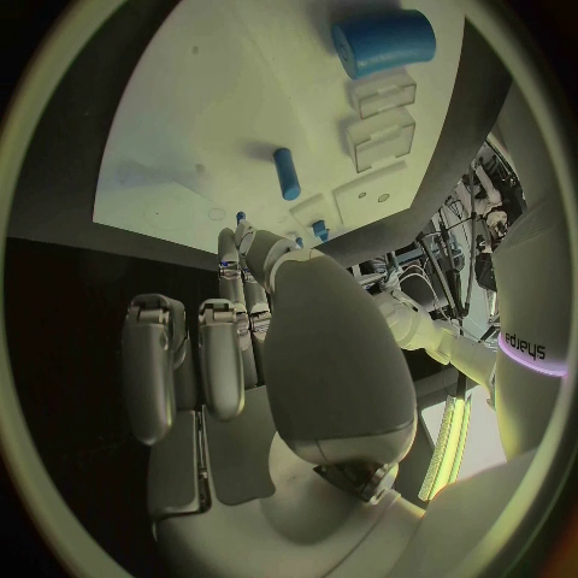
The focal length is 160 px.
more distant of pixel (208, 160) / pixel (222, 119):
pixel (208, 160)
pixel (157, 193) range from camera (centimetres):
12.9
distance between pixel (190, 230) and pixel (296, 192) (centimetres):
17.2
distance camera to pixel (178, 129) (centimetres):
8.5
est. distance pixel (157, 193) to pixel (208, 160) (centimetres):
6.7
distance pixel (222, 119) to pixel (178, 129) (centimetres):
3.4
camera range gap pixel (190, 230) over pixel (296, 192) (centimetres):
8.8
